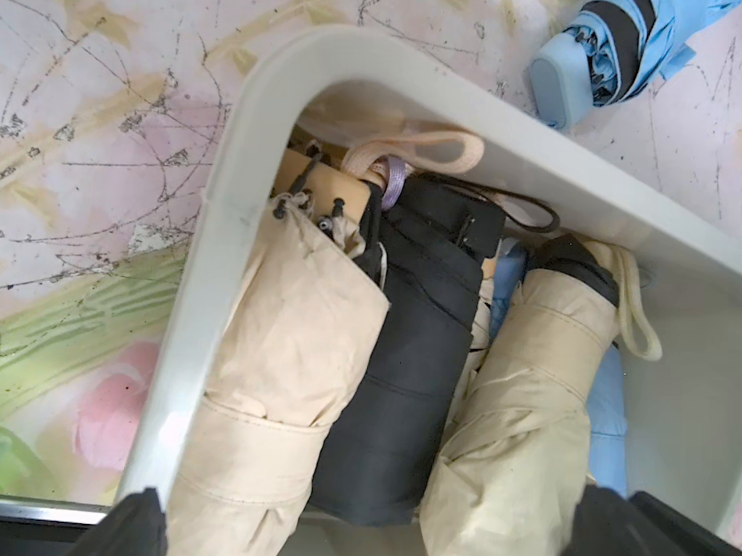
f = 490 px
how much to nudge the hand left or right for the umbrella at pixel (x=309, y=311)
Reply in plain English. The lateral offset of the umbrella at pixel (x=309, y=311) from the gripper fingertips is 0.8 inches left.
Looking at the image, is the white rounded plastic storage box at pixel (x=725, y=304) situated on the gripper's left or right? Reply in plain English. With the gripper as reference, the white rounded plastic storage box at pixel (x=725, y=304) sits to the right.
What's the depth to the white rounded plastic storage box at pixel (x=725, y=304)? Reply in plain English. Seen from the camera, the white rounded plastic storage box at pixel (x=725, y=304) lies at a depth of 10.4 inches.
After going 4 inches forward, am I still short of the umbrella at pixel (x=309, y=311)? True or false? false
